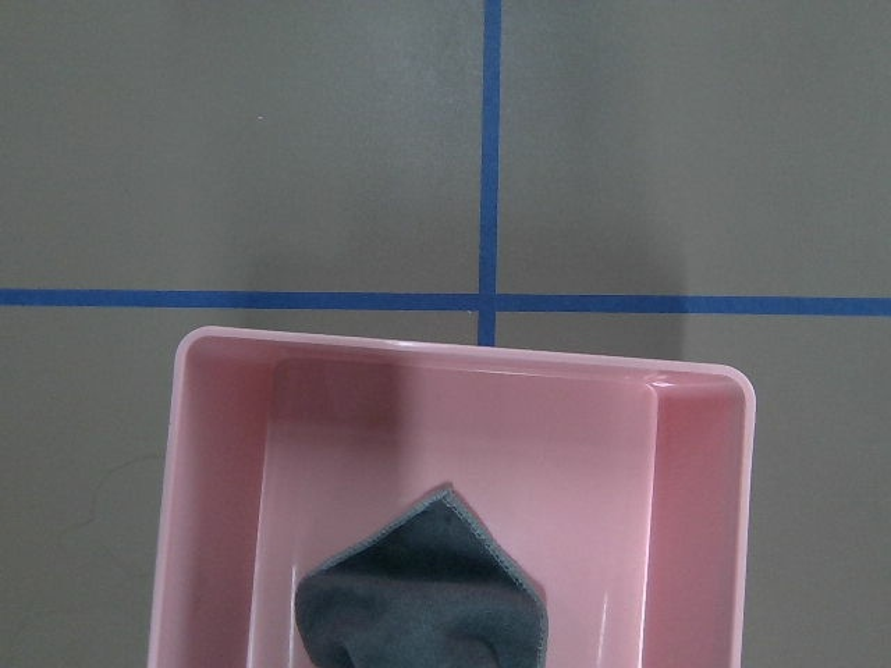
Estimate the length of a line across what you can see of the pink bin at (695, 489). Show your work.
Physical size ≈ 24.8 cm
Edge pixels: (162, 496), (745, 529)
Apparent size = √((745 − 162)² + (529 − 496)²) = 584 px
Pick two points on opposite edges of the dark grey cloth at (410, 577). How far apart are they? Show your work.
Physical size ≈ 12.4 cm
Edge pixels: (308, 577), (525, 577)
Apparent size = 525 − 308 = 217 px
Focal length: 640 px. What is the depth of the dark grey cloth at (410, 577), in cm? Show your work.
Distance from the camera = focal length × physical size ÷ apparent size = 640 × 12.4 ÷ 217 = 36.6 cm
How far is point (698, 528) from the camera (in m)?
0.31
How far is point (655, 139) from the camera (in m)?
0.38
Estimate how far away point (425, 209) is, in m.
0.38
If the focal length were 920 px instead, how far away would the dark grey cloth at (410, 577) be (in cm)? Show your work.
Distance from the camera = focal length × physical size ÷ apparent size = 920 × 12.4 ÷ 217 = 52.6 cm
